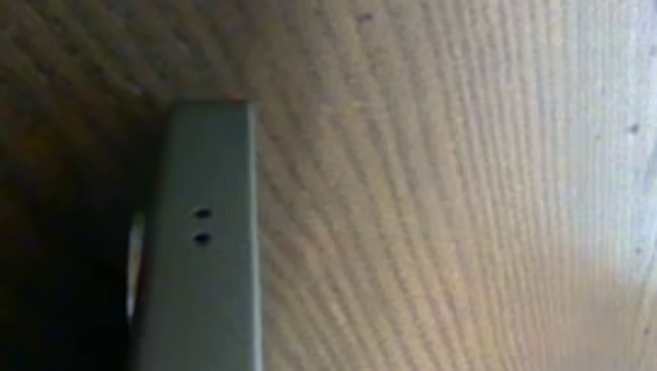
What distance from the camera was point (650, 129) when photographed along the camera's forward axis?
229mm

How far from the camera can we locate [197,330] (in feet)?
0.215

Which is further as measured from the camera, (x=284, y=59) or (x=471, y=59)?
(x=471, y=59)

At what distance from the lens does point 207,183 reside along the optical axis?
75mm

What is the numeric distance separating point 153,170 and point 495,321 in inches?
5.02

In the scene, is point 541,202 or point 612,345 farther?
point 612,345

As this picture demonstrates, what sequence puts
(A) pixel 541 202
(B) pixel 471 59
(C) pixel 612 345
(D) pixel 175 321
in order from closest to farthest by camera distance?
1. (D) pixel 175 321
2. (B) pixel 471 59
3. (A) pixel 541 202
4. (C) pixel 612 345

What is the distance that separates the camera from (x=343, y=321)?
126 mm

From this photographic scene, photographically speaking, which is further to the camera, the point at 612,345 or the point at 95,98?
the point at 612,345

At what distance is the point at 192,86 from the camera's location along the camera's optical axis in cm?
7.9

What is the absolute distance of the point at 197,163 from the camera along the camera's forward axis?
0.247 feet

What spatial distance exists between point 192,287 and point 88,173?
0.050ft

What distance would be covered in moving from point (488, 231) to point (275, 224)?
72 mm

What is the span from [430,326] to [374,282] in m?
0.032

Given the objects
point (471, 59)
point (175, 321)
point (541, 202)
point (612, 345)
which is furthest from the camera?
point (612, 345)

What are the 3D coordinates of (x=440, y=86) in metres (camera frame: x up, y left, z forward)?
(0.015, -0.016, 0.121)

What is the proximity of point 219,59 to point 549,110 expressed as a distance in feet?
0.316

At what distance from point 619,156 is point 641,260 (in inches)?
3.78

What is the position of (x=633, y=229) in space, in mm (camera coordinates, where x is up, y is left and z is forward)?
(-14, -97, 266)

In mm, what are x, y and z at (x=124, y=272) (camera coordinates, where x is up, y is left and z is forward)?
(-9, 22, 81)

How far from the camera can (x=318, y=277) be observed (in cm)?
11.5

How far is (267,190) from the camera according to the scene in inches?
3.78

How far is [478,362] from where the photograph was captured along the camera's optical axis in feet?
0.629
